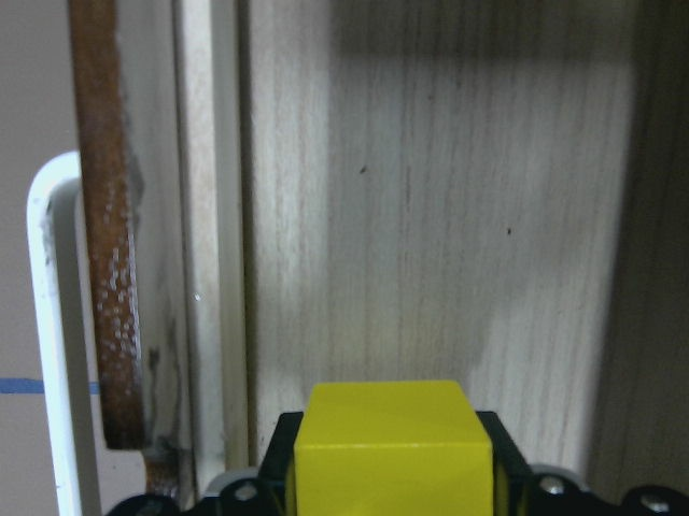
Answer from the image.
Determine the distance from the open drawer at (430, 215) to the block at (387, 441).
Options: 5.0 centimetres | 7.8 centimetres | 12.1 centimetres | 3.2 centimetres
7.8 centimetres
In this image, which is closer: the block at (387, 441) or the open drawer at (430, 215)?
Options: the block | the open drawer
the block
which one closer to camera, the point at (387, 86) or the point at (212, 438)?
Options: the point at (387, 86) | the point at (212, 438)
the point at (212, 438)
